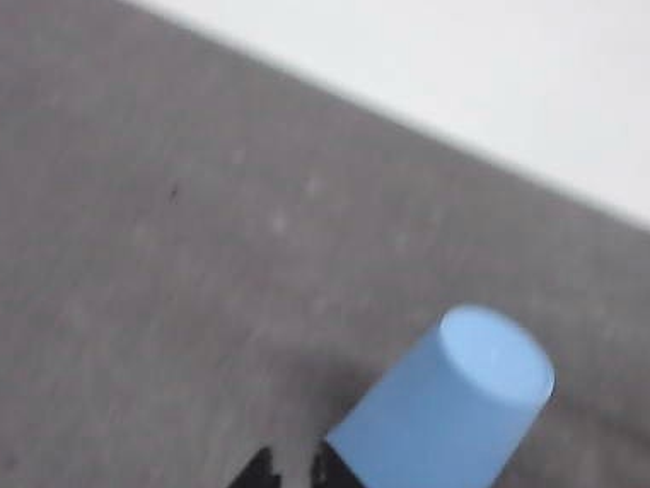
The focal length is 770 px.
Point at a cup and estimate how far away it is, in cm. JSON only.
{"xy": [434, 432], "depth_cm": 34.8}
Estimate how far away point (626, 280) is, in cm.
70.1
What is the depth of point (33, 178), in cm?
49.2
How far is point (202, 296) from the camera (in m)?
0.47
